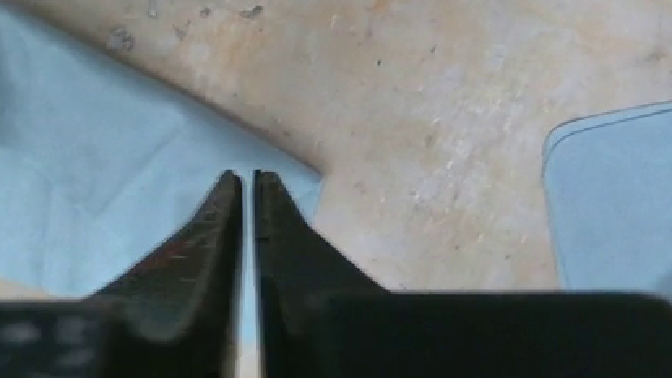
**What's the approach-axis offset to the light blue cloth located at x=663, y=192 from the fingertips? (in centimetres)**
2.1 centimetres

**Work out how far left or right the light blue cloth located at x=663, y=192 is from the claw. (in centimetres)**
Right by 12.6 centimetres

